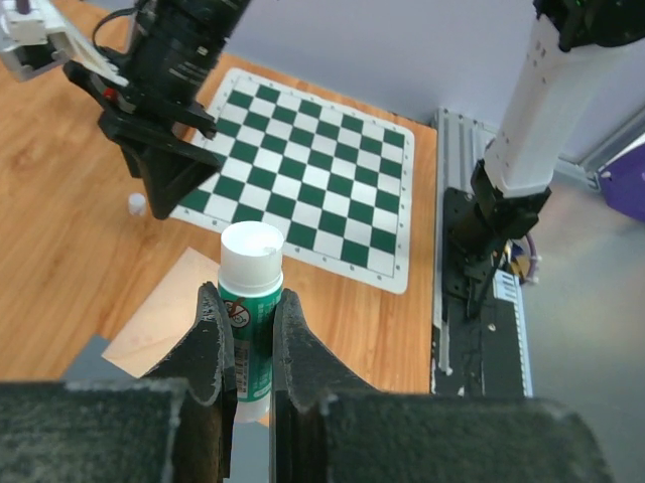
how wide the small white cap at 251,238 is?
1.7 centimeters

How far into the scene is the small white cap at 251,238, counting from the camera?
12.0 centimeters

